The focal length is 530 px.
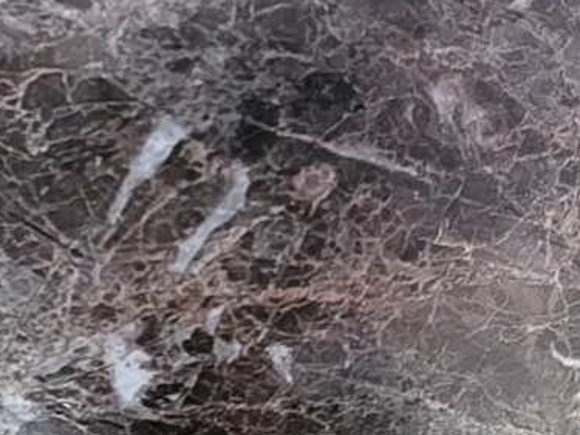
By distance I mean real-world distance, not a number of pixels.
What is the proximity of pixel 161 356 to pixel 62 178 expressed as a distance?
40mm

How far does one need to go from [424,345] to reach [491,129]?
50 millimetres

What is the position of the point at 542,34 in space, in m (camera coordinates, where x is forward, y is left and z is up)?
(0.117, -0.064, 0.044)

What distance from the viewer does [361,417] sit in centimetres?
10.9

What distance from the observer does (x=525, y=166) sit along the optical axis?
0.116 metres

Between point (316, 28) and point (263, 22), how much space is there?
1.1 cm

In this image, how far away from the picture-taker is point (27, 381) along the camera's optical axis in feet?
0.309

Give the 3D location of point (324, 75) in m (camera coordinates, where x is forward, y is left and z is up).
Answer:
(0.105, -0.007, 0.029)

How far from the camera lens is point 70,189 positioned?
95mm

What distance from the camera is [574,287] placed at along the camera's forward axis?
0.121m

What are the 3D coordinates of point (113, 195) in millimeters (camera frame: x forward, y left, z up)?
(97, 34, 4)

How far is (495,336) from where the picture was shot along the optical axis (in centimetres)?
11.6

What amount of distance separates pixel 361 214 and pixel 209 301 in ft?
0.115

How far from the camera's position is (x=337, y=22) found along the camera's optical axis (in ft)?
0.346

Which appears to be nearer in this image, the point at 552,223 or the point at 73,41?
the point at 73,41

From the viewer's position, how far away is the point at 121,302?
0.098 m

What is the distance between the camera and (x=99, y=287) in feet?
0.318

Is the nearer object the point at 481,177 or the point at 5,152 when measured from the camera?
the point at 5,152

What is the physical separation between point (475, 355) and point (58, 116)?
10.3cm
